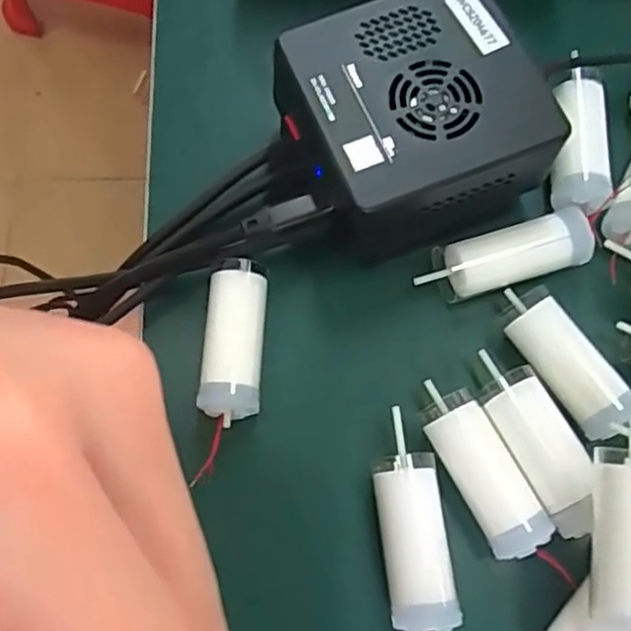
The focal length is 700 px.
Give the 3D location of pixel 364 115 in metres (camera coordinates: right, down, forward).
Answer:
(0.016, -0.064, 0.226)

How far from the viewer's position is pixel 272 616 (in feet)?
0.777

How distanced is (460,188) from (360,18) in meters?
0.068

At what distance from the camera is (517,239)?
249mm

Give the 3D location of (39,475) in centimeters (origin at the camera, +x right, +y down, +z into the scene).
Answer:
(-3.1, 1.8, 7.8)

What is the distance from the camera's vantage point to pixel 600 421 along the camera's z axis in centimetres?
22.9

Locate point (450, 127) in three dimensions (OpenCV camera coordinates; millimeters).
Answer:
(43, -60, 226)

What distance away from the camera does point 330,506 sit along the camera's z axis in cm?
24.3

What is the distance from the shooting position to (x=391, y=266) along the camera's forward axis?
0.262 m

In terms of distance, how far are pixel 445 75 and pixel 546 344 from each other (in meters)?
0.095

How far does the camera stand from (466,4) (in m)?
0.241

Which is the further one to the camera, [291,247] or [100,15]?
[100,15]

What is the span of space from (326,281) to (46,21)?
1.145 metres

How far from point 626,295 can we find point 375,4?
0.435 ft

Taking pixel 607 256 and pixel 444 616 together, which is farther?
pixel 607 256

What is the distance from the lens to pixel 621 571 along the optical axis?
19.3cm

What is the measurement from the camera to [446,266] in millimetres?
249

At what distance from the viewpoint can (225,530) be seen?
0.798 feet

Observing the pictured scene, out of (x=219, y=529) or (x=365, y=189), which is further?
(x=219, y=529)

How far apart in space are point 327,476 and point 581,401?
3.50 inches

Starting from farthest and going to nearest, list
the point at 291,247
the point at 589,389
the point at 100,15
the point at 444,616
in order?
the point at 100,15
the point at 291,247
the point at 589,389
the point at 444,616

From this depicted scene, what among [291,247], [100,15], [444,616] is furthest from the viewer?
[100,15]

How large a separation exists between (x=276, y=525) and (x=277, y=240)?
0.103m
